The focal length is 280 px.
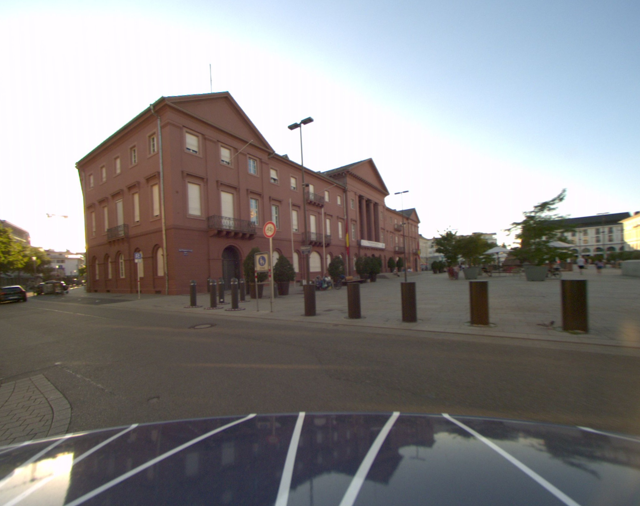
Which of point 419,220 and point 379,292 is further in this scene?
point 419,220

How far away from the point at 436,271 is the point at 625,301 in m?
48.5

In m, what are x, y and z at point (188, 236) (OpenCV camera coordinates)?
(-10.13, -1.27, 20.87)

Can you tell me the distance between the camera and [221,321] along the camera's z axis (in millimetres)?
8996

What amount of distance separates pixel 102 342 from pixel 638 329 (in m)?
12.7

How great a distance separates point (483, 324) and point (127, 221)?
27429 millimetres

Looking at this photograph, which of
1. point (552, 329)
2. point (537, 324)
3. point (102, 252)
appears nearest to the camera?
point (552, 329)

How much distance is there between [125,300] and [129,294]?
508 centimetres

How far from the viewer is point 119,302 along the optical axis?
1721 centimetres

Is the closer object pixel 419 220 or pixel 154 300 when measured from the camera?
pixel 154 300

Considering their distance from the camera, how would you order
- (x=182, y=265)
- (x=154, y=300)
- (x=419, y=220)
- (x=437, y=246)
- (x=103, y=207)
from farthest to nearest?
(x=419, y=220) > (x=437, y=246) > (x=103, y=207) > (x=182, y=265) > (x=154, y=300)

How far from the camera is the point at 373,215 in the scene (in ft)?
186

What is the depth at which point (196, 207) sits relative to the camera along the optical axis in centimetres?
2210

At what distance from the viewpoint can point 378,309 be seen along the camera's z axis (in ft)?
35.4

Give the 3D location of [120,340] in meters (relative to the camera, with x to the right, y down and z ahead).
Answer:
(-5.47, 2.37, 7.14)

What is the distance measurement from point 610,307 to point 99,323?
17635mm

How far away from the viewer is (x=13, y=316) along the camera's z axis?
44.5 ft

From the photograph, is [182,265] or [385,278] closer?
[182,265]

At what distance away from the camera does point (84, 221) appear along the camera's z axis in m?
29.7

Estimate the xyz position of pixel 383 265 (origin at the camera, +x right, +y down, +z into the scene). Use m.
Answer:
(12.38, 2.58, 55.75)

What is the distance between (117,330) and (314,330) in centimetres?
653

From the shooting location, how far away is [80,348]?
6.48 meters

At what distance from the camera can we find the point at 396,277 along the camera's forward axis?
42910 millimetres
